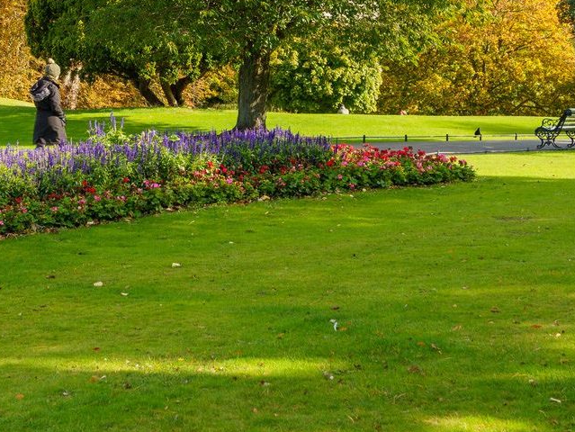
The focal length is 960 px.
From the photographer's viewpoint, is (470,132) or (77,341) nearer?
(77,341)

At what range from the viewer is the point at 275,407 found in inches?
224

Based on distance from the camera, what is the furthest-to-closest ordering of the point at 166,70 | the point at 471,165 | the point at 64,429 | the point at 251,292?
the point at 166,70, the point at 471,165, the point at 251,292, the point at 64,429

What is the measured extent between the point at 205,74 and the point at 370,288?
34.5 m

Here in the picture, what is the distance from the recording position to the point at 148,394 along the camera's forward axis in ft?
19.1

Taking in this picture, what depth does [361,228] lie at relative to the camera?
1205 centimetres

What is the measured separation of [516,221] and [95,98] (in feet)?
114

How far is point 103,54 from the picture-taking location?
3482 centimetres

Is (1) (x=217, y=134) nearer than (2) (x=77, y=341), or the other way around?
(2) (x=77, y=341)

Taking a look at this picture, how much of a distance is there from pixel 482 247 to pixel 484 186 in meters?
5.85

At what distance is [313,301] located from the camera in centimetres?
811

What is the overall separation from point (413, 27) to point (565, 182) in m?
4.13

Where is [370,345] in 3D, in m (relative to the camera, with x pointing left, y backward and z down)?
(-0.56, -6.86, 0.88)

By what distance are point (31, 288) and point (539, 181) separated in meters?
10.9

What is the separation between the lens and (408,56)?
19329 millimetres

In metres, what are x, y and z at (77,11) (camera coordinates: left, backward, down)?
(4.89, -21.70, -4.78)

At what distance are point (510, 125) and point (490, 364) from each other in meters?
28.5

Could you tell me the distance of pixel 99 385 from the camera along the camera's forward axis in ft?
19.6

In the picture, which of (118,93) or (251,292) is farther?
(118,93)

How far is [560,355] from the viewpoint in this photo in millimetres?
6650

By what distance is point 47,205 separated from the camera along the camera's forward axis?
1165cm

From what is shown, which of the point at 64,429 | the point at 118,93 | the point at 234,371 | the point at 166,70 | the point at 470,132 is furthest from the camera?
the point at 118,93

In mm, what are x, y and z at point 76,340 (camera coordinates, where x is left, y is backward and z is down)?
(1545, -7006, 916)
